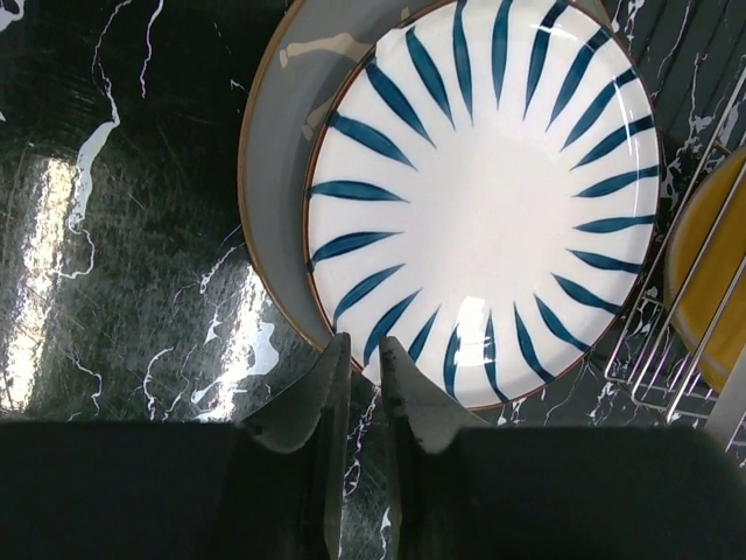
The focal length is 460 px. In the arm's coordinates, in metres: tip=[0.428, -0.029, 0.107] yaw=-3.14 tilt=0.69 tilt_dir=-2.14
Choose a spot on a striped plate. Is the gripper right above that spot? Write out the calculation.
Striped plate: at (483, 204)
Going straight down, the gripper lands at: (314, 290)
Offset right in the picture ≈ 0.089 m
Offset up in the picture ≈ 0.034 m
Picture right, in the arm's axes = (cos(yaw), sin(yaw)) = (cos(-3.14), sin(-3.14)) = (-1.000, -0.002)
Picture up, in the arm's axes = (-sin(yaw), cos(yaw)) = (0.002, -1.000)
Move = offset right * picture right + offset up * picture up = 0.089 * (-1.000, -0.002) + 0.034 * (0.002, -1.000) = (-0.089, -0.034) m
Goal = tip + move = (0.428, -0.029) + (-0.089, -0.034) = (0.339, -0.063) m
Length of the move = sqrt((-0.089)^2 + (-0.034)^2) = 0.095 m
Lined up (within 0.02 m)? 0.095 >= 0.02, so no
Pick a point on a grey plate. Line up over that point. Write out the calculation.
Grey plate: at (322, 37)
Going straight down, the gripper lands at: (314, 290)
Offset right in the picture ≈ 0.003 m
Offset up in the picture ≈ 0.100 m
Picture right, in the arm's axes = (cos(yaw), sin(yaw)) = (cos(-3.14), sin(-3.14)) = (-1.000, -0.002)
Picture up, in the arm's axes = (-sin(yaw), cos(yaw)) = (0.002, -1.000)
Move = offset right * picture right + offset up * picture up = 0.003 * (-1.000, -0.002) + 0.100 * (0.002, -1.000) = (-0.003, -0.100) m
Goal = tip + move = (0.428, -0.029) + (-0.003, -0.100) = (0.425, -0.129) m
Length of the move = sqrt((-0.003)^2 + (-0.100)^2) = 0.100 m
Lined up before moving (within 0.02 m)? 0.100 >= 0.02, so no
